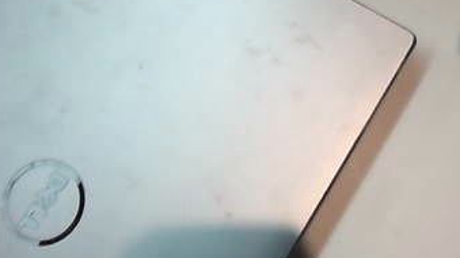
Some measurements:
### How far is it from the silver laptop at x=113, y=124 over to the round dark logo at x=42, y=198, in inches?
1.9

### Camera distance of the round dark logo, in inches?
11.6

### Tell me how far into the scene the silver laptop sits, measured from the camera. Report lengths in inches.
11.8

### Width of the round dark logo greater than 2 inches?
Nope

